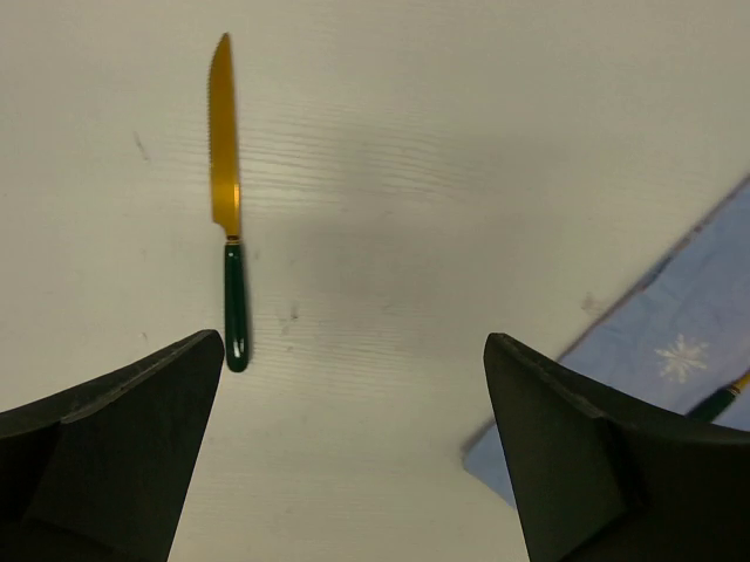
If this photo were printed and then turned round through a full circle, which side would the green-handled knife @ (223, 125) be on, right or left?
left

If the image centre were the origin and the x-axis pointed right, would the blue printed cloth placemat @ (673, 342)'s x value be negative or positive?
positive

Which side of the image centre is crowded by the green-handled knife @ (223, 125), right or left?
left

